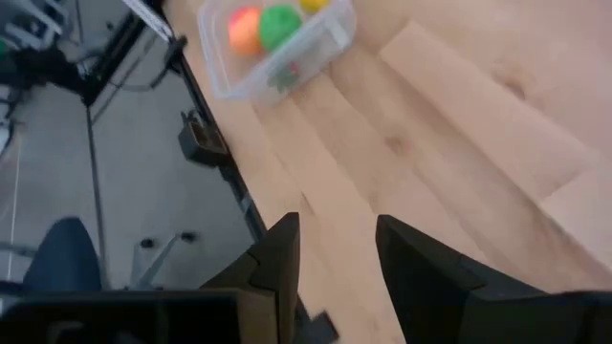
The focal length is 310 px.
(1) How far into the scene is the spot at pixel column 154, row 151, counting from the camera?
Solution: 203.2 cm.
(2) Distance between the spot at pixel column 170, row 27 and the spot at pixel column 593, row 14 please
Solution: 59.8 cm.
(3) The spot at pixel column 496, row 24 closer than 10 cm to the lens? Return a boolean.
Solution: False
